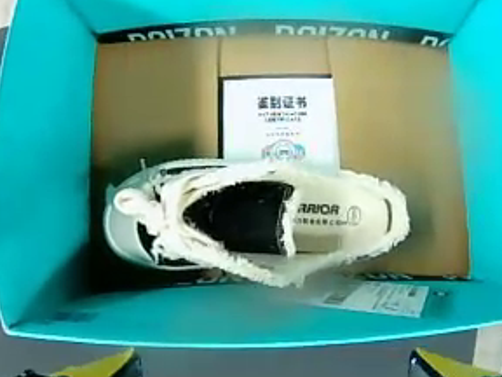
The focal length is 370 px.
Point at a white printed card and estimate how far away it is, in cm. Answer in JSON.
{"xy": [279, 116], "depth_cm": 34.6}
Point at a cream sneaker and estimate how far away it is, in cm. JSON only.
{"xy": [260, 220], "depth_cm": 27.2}
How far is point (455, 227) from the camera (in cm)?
34.5
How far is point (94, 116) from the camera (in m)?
0.339
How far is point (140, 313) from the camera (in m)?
0.252
